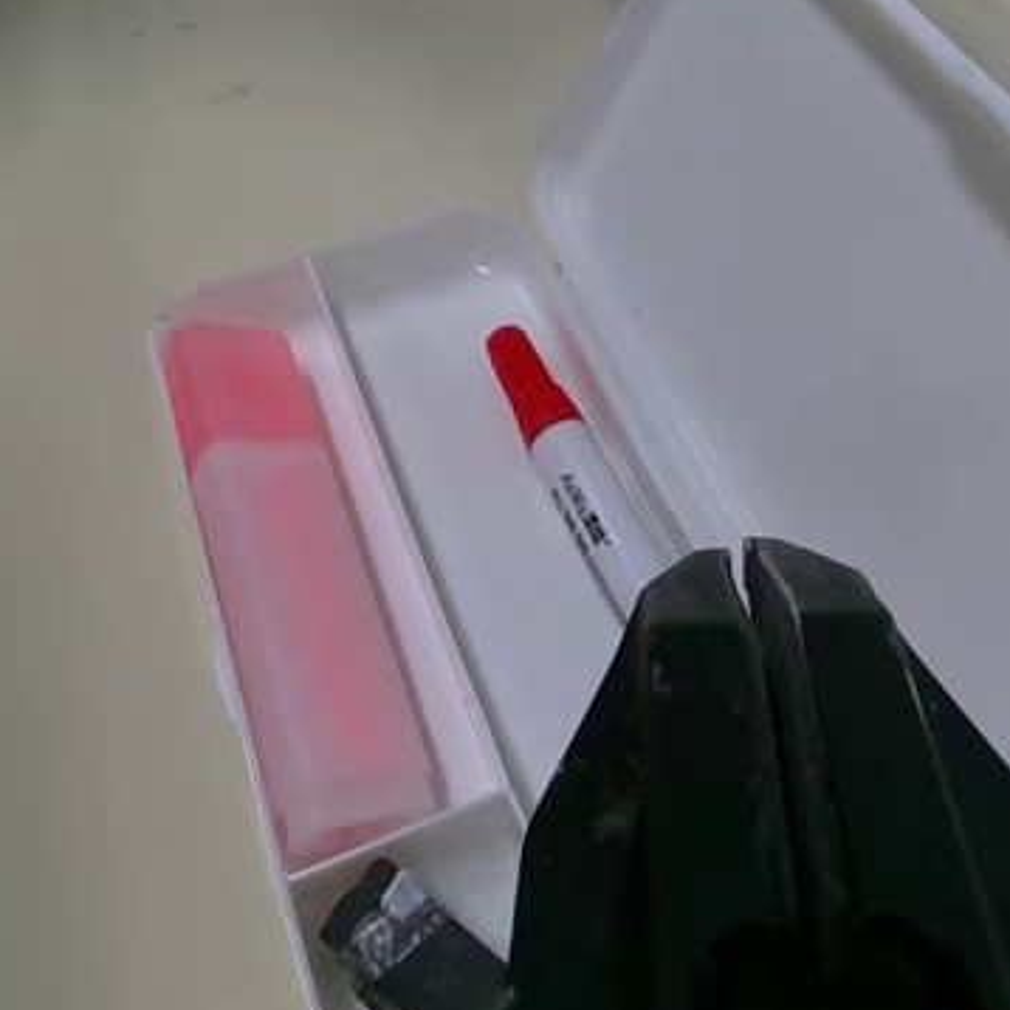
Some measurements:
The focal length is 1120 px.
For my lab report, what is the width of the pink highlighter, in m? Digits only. 0.026
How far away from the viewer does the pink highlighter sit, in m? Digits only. 0.189
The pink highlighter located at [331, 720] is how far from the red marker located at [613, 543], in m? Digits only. 0.061
